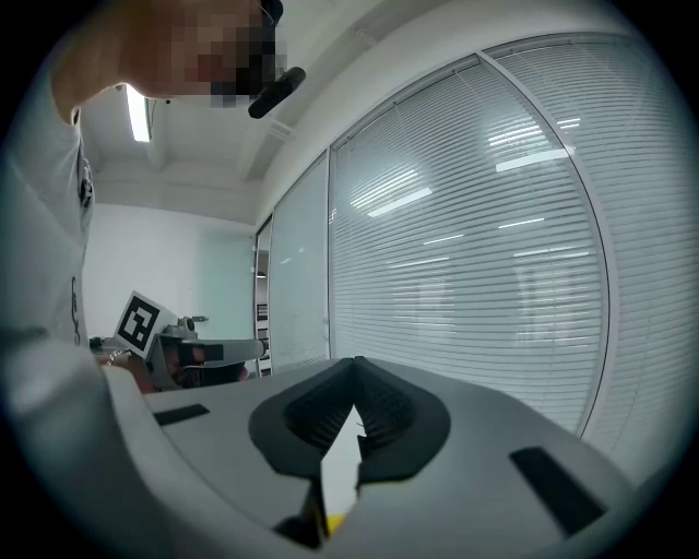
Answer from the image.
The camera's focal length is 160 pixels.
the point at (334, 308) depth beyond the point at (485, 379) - 51 centimeters
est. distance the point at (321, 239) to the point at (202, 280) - 216 centimeters
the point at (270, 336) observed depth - 159 centimeters
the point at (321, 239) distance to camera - 99 centimeters
